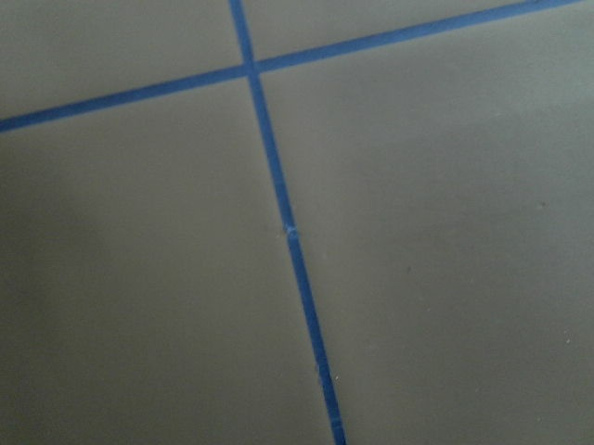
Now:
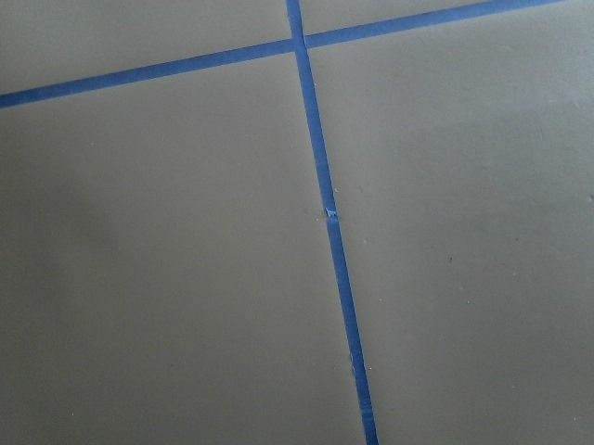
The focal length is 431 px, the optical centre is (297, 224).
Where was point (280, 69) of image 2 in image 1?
[234, 93]
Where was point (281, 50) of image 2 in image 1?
[234, 76]
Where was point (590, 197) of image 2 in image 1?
[540, 204]
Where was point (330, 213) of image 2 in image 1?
[290, 229]
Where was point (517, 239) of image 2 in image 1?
[471, 248]
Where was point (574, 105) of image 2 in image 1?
[519, 116]
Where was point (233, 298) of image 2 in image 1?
[200, 316]
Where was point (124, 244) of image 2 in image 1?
[92, 268]
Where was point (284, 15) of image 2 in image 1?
[236, 42]
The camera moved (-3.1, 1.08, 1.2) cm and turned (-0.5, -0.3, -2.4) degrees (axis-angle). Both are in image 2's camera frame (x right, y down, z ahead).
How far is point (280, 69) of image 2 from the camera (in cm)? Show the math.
In image 1: (234, 93)
Lens distortion: small
With the camera's turn undone = (234, 93) rotated by (0.5, 0.3, 2.4) degrees = (242, 86)
Parallax in x = 242 - 280 = -38 px
Pixels from centre = 242 - 297 = -55 px
Depth = (focal length * move right - pixels from centre * move ahead) / parallax = (431 * (-3.1) - (-55) * 1.2) / (-38) = (-1336.1 - (-66)) / (-38) = -1270.1 / (-38) = 33.4 cm
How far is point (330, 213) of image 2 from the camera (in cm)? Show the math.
In image 1: (290, 229)
Lens distortion: small
With the camera's turn undone = (290, 229) rotated by (0.5, 0.3, 2.4) degrees = (292, 225)
Parallax in x = 292 - 330 = -38 px
Pixels from centre = 292 - 297 = -5 px
Depth = (focal length * move right - pixels from centre * move ahead) / parallax = (431 * (-3.1) - (-5) * 1.2) / (-38) = (-1336.1 - (-6)) / (-38) = -1330.1 / (-38) = 35.0 cm
